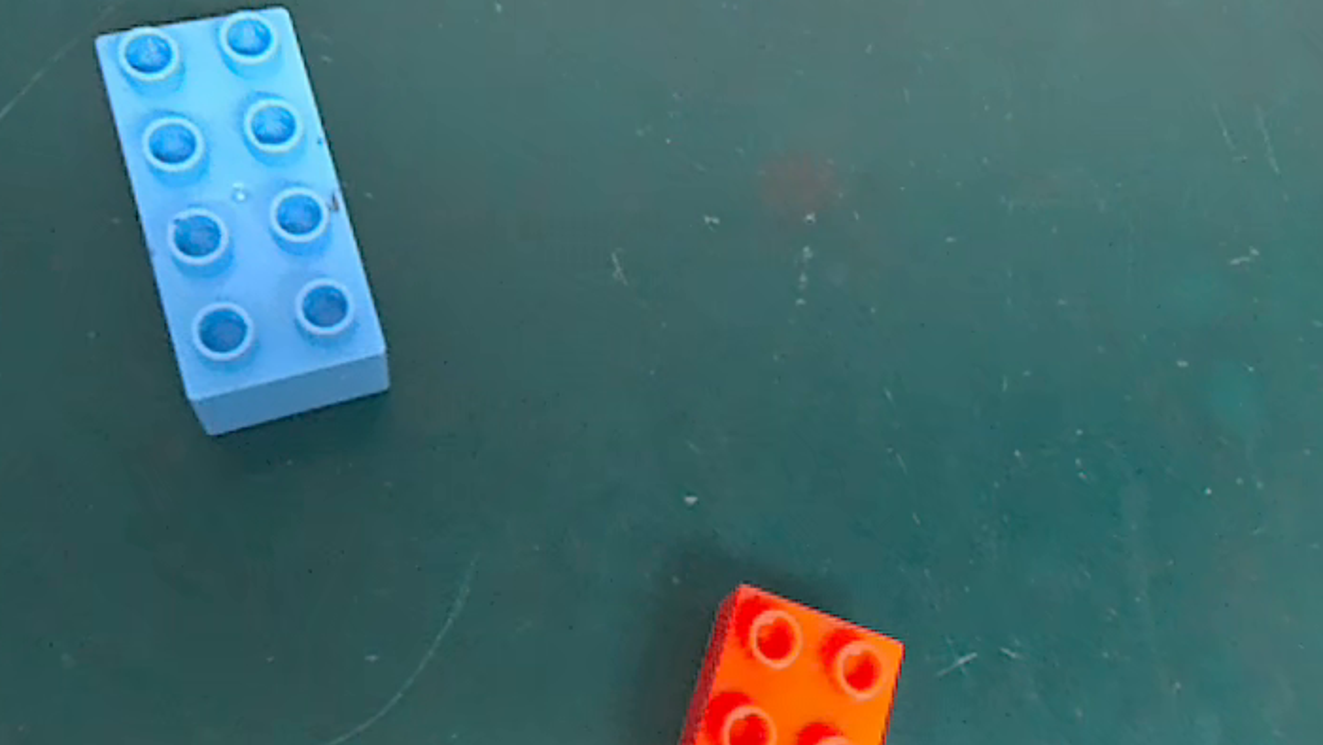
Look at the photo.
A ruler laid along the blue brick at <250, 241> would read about 6.7 cm.
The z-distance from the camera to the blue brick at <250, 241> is 21.3 cm.
